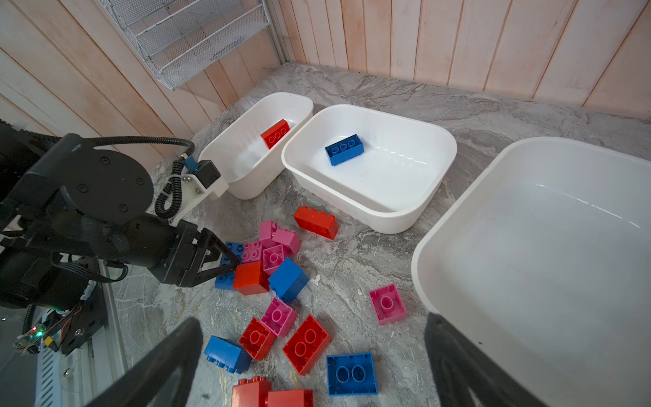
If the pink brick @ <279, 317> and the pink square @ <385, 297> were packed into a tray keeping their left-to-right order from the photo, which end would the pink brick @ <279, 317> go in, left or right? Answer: left
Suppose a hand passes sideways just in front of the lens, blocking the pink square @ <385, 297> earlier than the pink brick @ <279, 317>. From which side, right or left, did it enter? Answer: right
